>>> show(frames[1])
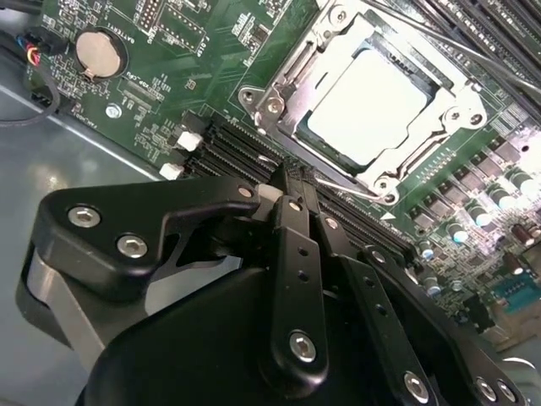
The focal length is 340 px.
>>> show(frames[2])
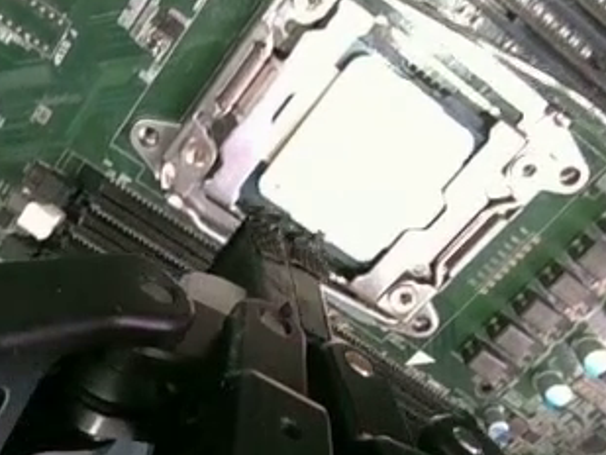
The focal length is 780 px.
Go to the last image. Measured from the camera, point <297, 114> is 19.4 centimetres away.
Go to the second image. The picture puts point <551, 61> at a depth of 19.9 centimetres.
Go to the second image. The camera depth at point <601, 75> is 20.0 centimetres.
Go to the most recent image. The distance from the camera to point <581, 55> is 19.8 centimetres.
